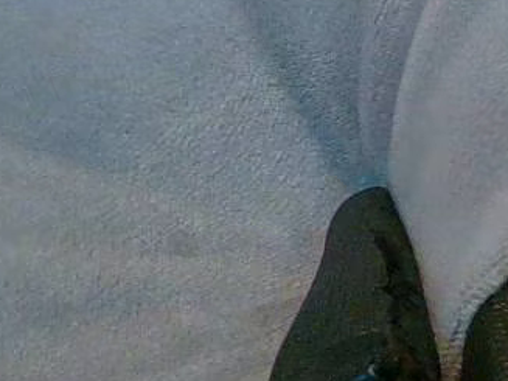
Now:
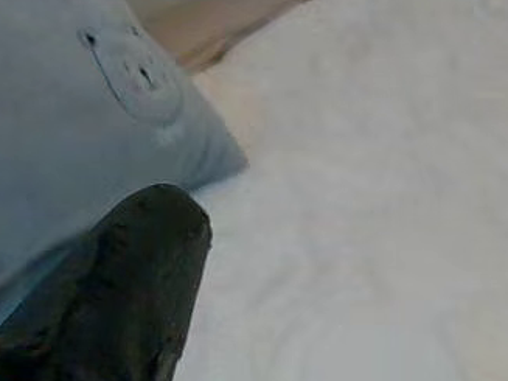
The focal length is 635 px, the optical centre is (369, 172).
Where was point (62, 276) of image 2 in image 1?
on the gripper
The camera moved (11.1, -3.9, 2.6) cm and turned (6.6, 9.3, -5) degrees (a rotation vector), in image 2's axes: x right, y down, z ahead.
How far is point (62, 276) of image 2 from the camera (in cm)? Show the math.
In image 1: it moves with the camera, so can't triangulate
Estimated depth ≈ 7.2 cm
